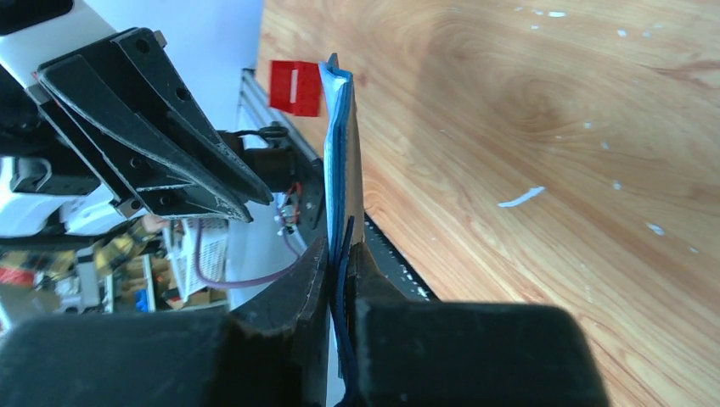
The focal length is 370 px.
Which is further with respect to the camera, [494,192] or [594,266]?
[494,192]

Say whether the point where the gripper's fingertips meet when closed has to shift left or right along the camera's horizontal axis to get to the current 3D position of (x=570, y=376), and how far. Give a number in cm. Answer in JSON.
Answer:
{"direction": "right", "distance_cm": 2.4}

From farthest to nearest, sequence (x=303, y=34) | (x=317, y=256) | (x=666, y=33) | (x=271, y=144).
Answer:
1. (x=271, y=144)
2. (x=303, y=34)
3. (x=666, y=33)
4. (x=317, y=256)

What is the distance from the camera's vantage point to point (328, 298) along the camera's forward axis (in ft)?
0.316

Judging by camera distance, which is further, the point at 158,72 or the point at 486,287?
the point at 486,287

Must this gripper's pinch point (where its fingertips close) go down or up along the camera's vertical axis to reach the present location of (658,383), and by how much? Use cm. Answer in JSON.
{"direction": "down", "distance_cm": 7.0}

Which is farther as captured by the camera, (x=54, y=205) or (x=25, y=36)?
(x=54, y=205)

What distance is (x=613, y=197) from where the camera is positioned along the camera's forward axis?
0.604 feet

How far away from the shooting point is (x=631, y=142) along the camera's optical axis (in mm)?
176

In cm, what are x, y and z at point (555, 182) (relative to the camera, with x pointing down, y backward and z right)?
(-1.1, -20.9, 11.5)

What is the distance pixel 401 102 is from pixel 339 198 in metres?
0.230

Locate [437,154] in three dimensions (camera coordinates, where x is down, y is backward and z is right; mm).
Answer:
(-37, -287, 64)

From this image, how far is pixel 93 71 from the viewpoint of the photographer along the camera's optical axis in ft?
0.613

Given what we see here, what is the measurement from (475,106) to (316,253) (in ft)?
0.604

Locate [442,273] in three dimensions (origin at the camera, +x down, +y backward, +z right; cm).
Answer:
(5.8, -29.1, 6.9)

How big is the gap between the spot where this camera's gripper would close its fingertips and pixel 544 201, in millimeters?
137

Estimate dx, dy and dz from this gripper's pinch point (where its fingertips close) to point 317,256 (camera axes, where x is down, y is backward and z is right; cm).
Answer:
(0.0, 3.2, -0.6)

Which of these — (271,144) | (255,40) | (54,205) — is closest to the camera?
(54,205)

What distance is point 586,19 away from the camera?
18.9cm

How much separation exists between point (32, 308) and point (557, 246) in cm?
87.1

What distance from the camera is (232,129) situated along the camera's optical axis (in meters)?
0.774

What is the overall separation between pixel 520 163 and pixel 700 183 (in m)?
0.086

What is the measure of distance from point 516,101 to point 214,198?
0.635 ft

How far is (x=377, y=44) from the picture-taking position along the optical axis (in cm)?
34.3

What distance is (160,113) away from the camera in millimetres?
209

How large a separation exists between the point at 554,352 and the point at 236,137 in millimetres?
467

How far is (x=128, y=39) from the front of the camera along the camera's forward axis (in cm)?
19.5
